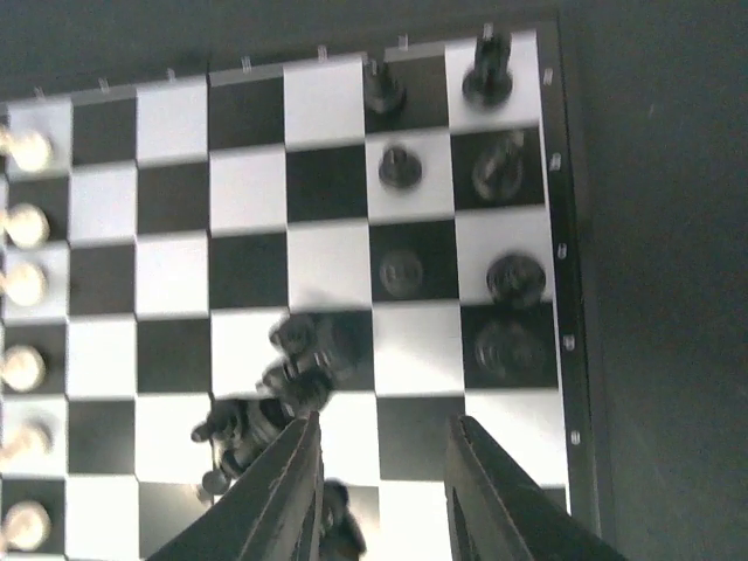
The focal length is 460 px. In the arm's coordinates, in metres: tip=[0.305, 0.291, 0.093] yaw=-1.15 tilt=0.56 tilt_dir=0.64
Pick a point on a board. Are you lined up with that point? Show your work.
Board: pixel (216, 201)
Where the gripper would land: (407, 392)
Offset right in the image ≈ -0.075 m
Offset up in the image ≈ 0.073 m
Image right, in the arm's axes = (cos(yaw), sin(yaw)) = (cos(-1.15), sin(-1.15)) = (0.408, -0.913)
Image up, in the arm's axes = (-sin(yaw), cos(yaw)) = (0.913, 0.408)
Move = offset right · image right + offset up · image up = -0.075 · (0.408, -0.913) + 0.073 · (0.913, 0.408) = (0.036, 0.098) m
Goal = tip + move = (0.305, 0.291) + (0.036, 0.098) = (0.341, 0.389) m
Distance to move = √(0.036² + 0.098²) = 0.104 m
Lined up (within 0.02 m)? 0.104 ≥ 0.02, so no
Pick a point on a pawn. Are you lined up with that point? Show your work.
Pawn: pixel (25, 368)
Where the gripper would land: (407, 392)
Offset right in the image ≈ -0.153 m
Offset up in the image ≈ 0.007 m
Image right, in the arm's axes = (cos(yaw), sin(yaw)) = (cos(-1.15), sin(-1.15)) = (0.408, -0.913)
Image up, in the arm's axes = (-sin(yaw), cos(yaw)) = (0.913, 0.408)
Move = offset right · image right + offset up · image up = -0.153 · (0.408, -0.913) + 0.007 · (0.913, 0.408) = (-0.056, 0.143) m
Goal = tip + move = (0.305, 0.291) + (-0.056, 0.143) = (0.249, 0.434) m
Distance to move = √((-0.056)² + 0.143²) = 0.154 m
Lined up (within 0.02 m)? 0.154 ≥ 0.02, so no
